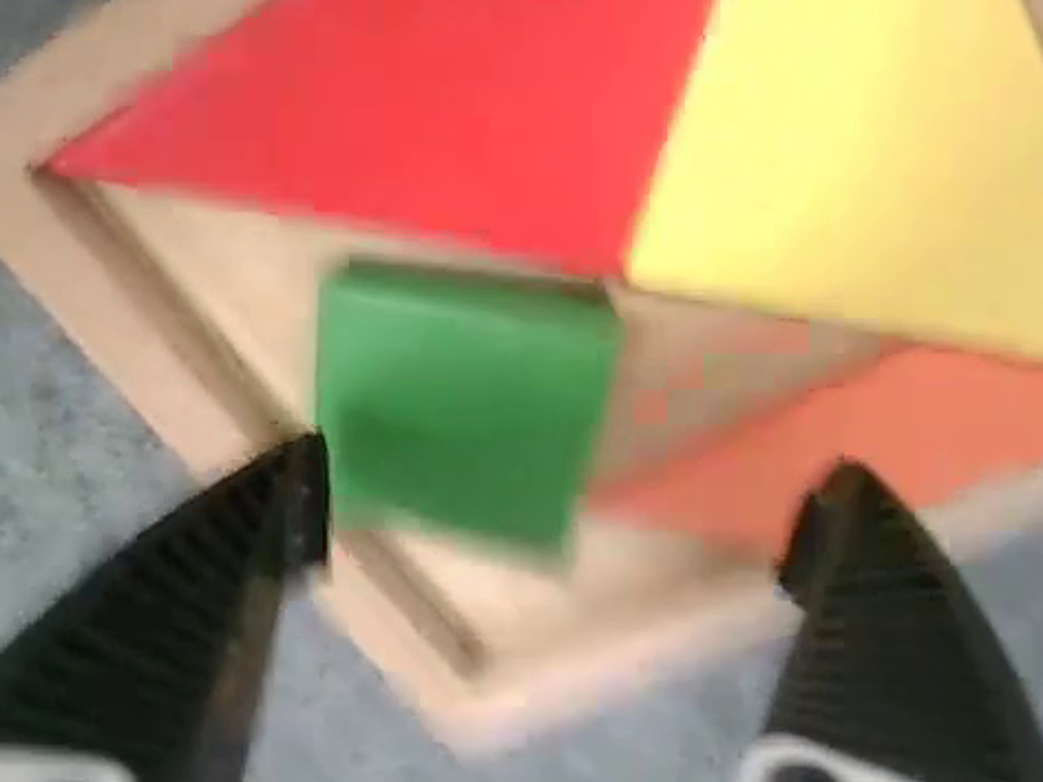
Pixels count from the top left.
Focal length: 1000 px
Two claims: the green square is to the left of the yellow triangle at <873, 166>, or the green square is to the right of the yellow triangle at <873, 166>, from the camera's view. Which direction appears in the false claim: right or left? right
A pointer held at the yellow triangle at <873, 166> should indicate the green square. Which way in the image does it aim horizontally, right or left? left
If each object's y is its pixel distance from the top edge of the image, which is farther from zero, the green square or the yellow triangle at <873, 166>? the green square
